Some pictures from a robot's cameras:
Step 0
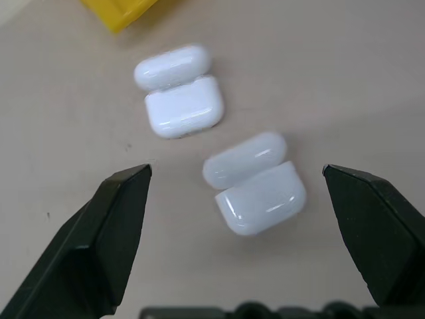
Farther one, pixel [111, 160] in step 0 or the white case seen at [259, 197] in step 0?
Pixel [111, 160] in step 0
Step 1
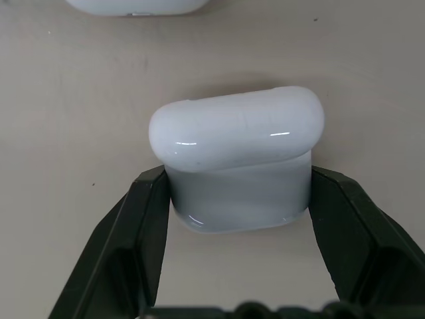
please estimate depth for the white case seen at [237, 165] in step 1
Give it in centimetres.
7.9cm
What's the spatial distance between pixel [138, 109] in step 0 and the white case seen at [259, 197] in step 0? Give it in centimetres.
9.2cm
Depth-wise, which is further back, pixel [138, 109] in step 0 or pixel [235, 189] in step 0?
Pixel [138, 109] in step 0
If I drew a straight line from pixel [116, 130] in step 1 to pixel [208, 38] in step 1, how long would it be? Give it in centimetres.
4.5cm
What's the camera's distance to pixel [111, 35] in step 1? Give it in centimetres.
8.6cm
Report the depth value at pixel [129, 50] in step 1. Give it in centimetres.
8.7cm
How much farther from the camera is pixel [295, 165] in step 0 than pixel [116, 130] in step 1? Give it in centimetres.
5.2cm
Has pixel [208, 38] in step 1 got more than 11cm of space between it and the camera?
No
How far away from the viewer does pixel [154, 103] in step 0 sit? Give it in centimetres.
14.8cm
